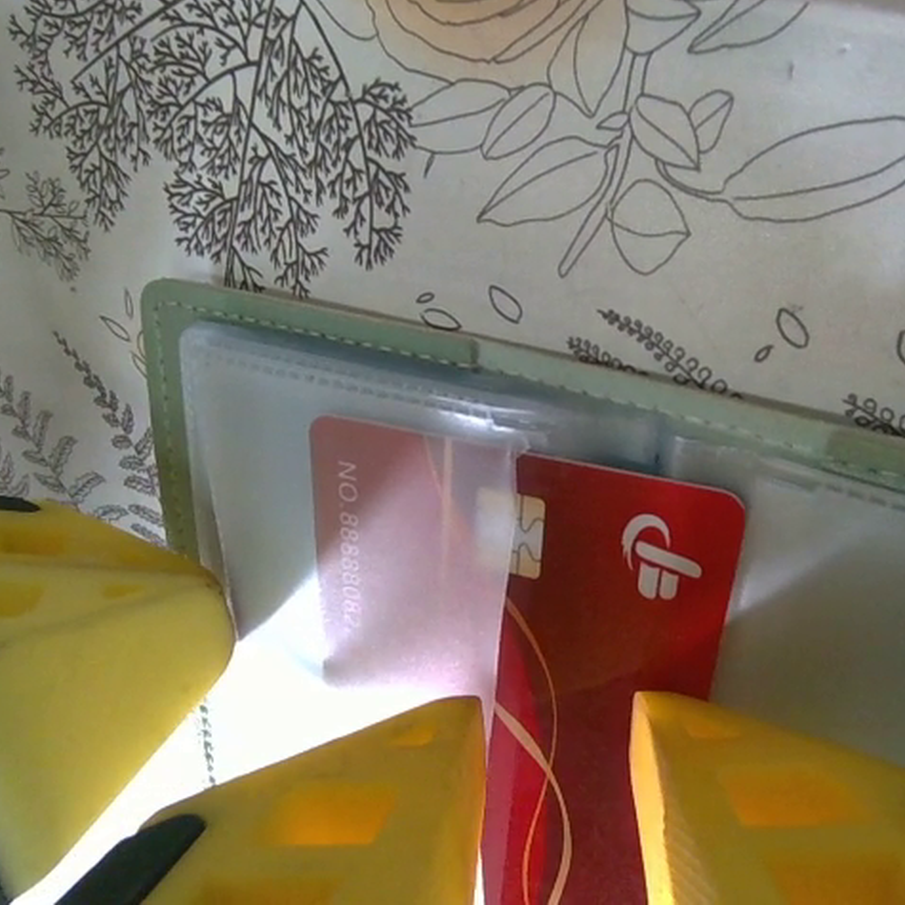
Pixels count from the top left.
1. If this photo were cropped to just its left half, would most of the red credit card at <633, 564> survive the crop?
no
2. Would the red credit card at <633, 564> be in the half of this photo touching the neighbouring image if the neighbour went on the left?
no
